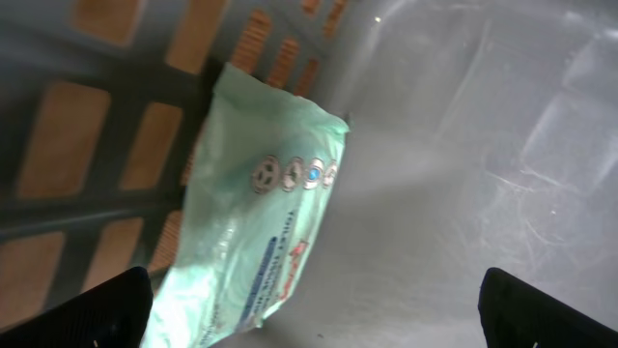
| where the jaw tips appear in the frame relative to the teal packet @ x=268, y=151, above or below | Below |
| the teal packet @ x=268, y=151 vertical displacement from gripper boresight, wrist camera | Up: 3.0 cm |
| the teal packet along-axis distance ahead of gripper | 3.4 cm |
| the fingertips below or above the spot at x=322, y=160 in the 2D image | Below |
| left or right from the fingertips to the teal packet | Left |
